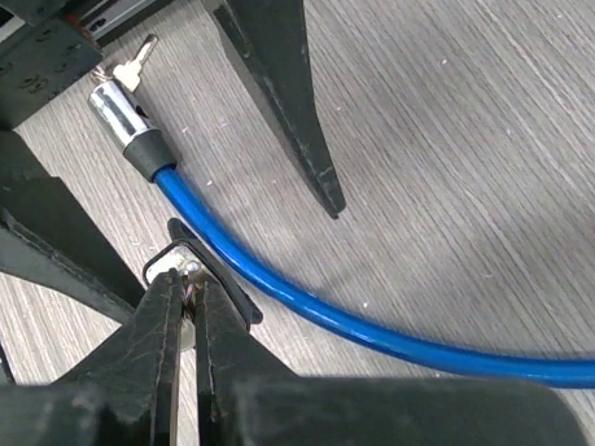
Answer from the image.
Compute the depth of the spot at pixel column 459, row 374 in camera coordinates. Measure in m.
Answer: Relative to the camera, the spot at pixel column 459, row 374 sits at a depth of 0.261 meters.
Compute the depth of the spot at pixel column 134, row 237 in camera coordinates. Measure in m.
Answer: Relative to the camera, the spot at pixel column 134, row 237 sits at a depth of 0.314 meters.
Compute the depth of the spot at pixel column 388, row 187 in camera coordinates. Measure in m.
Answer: Relative to the camera, the spot at pixel column 388, row 187 sits at a depth of 0.283 meters.
